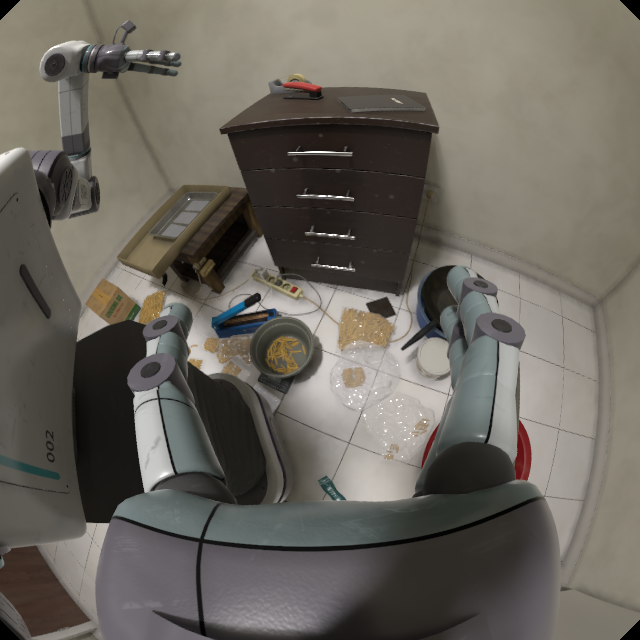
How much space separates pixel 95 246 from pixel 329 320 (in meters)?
1.709

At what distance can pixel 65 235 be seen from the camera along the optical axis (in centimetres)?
107.6

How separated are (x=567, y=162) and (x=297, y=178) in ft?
3.432

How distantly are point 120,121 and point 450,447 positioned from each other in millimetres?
2217

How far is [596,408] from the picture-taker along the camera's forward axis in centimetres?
72.8

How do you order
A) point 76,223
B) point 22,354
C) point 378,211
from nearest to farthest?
1. point 22,354
2. point 378,211
3. point 76,223

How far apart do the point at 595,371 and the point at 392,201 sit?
1.365 metres

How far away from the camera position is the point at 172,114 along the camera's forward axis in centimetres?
109.1

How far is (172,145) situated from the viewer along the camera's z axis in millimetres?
1333

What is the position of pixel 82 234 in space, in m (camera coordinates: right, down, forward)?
(-1.596, -0.575, 1.199)

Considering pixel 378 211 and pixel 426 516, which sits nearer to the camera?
pixel 426 516

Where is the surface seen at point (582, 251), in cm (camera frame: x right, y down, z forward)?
(127.5, -33.3, 79.7)

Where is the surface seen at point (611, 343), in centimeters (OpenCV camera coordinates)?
(149.6, 12.1, 75.1)

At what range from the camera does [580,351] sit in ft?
2.884

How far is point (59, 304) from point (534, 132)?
134.7cm

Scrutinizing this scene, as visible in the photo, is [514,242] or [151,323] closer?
[151,323]

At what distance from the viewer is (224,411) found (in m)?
0.529

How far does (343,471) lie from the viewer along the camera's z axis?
2.724 ft

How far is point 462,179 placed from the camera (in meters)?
0.909

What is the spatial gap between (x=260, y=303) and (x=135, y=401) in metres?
1.170

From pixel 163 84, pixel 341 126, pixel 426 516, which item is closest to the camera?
pixel 426 516

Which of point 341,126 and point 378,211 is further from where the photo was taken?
point 378,211

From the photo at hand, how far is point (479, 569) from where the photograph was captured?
1.7cm
